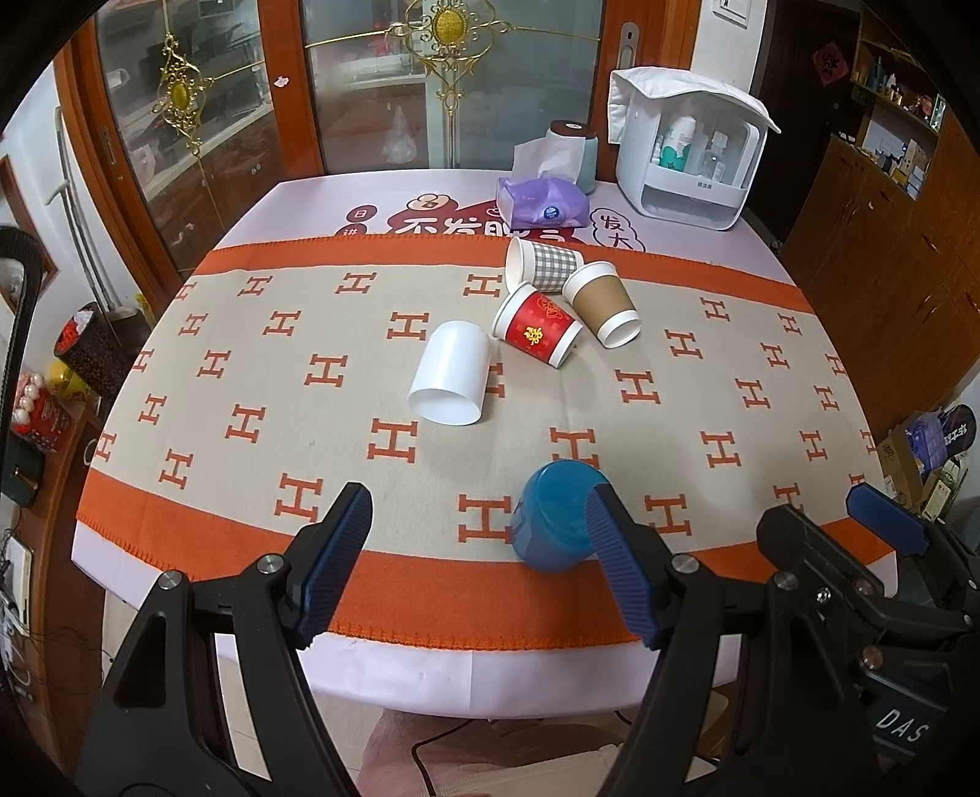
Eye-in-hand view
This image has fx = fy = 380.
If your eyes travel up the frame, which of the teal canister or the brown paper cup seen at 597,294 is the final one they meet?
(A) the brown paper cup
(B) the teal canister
(B)
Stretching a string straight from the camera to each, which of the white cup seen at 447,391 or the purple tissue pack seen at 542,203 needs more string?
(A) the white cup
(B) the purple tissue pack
(B)
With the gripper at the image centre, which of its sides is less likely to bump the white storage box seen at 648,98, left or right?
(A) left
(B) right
(A)
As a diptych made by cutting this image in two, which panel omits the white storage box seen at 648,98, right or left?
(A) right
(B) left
(B)
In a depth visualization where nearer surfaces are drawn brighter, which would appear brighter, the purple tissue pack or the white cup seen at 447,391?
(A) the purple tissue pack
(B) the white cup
(B)
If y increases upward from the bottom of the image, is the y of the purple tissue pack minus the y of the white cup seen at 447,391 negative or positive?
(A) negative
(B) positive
(B)
